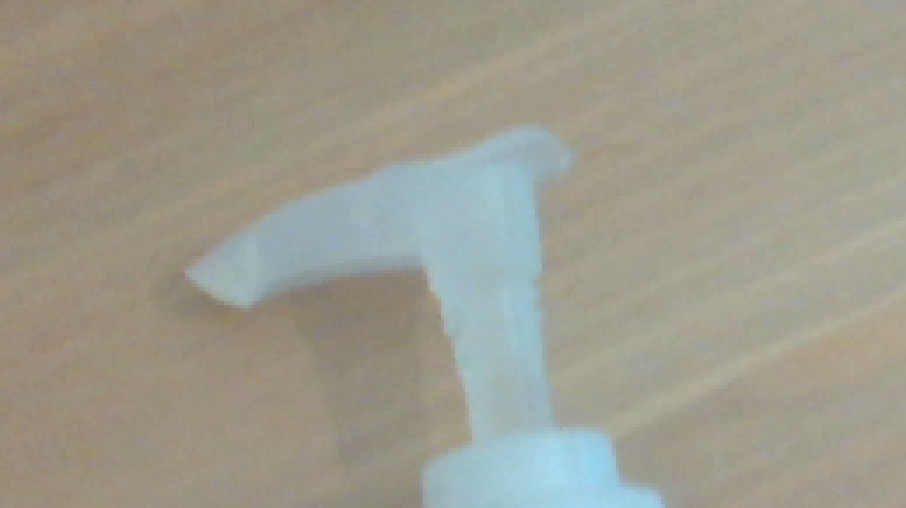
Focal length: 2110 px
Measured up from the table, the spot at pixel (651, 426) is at 0 mm.
